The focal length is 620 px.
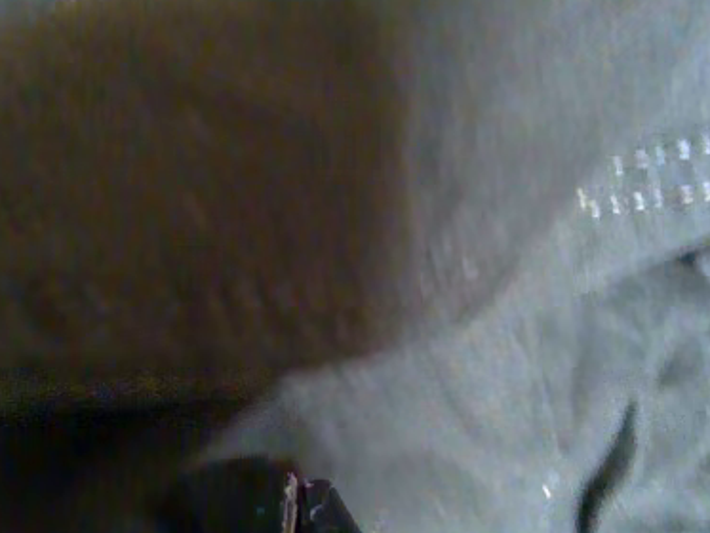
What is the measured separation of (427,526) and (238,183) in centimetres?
7.4

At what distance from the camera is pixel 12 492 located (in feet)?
0.333

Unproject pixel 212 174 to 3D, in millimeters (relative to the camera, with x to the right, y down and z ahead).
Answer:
(-26, -17, 111)

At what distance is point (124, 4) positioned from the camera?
4.34 inches

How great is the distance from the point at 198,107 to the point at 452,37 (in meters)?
0.051

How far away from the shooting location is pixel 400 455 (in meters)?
0.116

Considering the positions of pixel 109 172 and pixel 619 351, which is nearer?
pixel 109 172

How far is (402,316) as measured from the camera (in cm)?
11.9

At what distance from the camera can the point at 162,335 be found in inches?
4.24

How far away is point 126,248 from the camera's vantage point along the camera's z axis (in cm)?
10.7

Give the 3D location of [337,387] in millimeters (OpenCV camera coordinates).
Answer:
(-3, 23, 115)

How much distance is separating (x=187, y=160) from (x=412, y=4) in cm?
5.2

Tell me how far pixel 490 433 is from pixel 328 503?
51 mm

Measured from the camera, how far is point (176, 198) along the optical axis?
10.9 cm

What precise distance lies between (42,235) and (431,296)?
0.235ft

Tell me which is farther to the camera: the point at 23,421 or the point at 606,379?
the point at 606,379

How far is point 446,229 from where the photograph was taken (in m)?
0.121

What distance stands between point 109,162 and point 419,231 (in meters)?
0.058

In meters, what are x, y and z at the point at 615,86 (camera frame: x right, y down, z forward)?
(0.053, -0.037, 0.132)

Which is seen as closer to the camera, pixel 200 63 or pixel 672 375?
pixel 200 63

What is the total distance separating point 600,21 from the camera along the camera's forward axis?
0.428ft
